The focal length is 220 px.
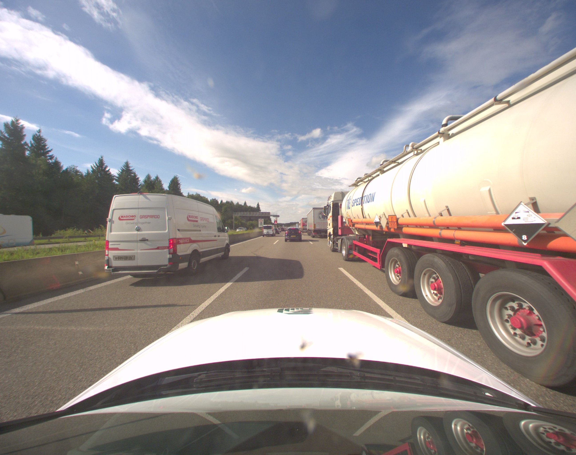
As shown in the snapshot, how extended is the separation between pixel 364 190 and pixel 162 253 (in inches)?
258

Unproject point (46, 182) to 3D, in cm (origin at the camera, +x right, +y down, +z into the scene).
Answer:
(-5839, -1021, 5117)

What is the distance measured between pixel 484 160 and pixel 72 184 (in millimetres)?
83030

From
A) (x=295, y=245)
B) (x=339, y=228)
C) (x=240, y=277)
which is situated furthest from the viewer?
(x=295, y=245)

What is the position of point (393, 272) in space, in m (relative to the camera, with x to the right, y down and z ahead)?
(2.38, 1.06, 5.05)

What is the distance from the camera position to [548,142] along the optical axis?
2.05 m

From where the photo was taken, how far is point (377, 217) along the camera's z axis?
5740 mm

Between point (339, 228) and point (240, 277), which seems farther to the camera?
point (339, 228)

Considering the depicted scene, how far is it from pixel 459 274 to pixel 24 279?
30.7ft

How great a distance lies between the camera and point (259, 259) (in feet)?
34.2

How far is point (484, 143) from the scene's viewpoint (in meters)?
2.79

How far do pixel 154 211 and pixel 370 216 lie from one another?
633cm

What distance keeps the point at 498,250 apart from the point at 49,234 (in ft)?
81.9

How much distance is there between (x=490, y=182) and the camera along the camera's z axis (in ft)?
8.68

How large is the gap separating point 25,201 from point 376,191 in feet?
229

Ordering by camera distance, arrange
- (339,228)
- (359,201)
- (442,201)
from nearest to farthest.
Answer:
(442,201)
(359,201)
(339,228)

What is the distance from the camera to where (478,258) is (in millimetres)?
2782

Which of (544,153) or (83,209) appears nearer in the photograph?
(544,153)

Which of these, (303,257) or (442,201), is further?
(303,257)

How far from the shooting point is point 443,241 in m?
3.97

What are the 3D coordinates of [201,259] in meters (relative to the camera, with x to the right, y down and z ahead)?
(-3.22, 1.17, 7.71)

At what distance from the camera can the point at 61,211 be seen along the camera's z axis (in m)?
56.9

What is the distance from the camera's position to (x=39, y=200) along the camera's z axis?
155 ft
